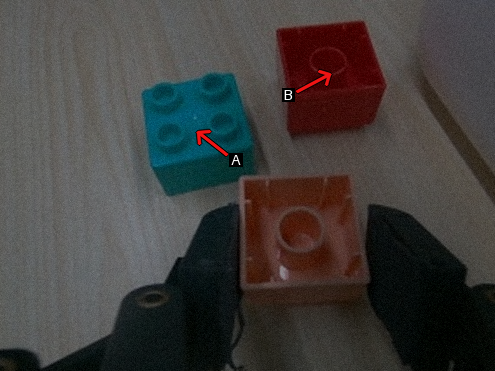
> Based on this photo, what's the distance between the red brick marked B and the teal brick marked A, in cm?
4.7 centimeters
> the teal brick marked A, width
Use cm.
3.2 centimeters
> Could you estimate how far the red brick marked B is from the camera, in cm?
12.4 centimeters
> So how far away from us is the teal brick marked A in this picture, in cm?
11.8 centimeters
